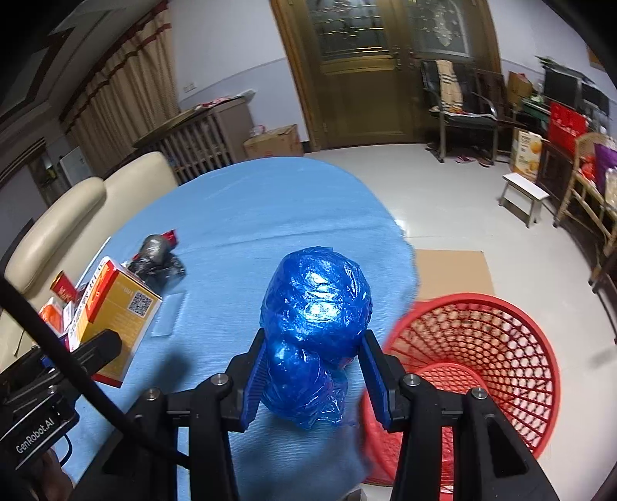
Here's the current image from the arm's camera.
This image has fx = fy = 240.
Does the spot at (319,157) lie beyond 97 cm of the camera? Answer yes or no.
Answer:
yes
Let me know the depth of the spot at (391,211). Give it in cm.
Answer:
about 134.6 cm
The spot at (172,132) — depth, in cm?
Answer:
about 165.3 cm
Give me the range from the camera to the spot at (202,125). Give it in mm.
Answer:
about 1627 mm
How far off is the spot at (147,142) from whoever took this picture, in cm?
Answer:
about 169.2 cm
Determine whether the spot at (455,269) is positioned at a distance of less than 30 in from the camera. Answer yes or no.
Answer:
yes
